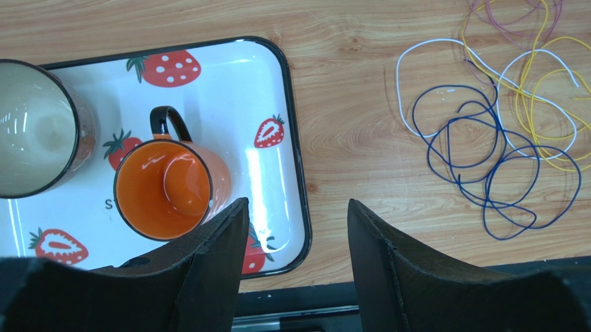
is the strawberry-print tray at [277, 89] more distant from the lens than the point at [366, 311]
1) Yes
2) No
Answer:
1)
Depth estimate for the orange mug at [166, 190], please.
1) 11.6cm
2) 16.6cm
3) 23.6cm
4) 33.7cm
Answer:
4)
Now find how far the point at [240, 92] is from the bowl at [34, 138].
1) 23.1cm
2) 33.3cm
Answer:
1)
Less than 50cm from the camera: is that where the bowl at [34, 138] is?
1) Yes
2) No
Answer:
1)
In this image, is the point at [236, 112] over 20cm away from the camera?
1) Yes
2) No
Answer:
1)
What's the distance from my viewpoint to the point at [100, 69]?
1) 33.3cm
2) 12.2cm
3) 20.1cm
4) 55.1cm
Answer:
1)
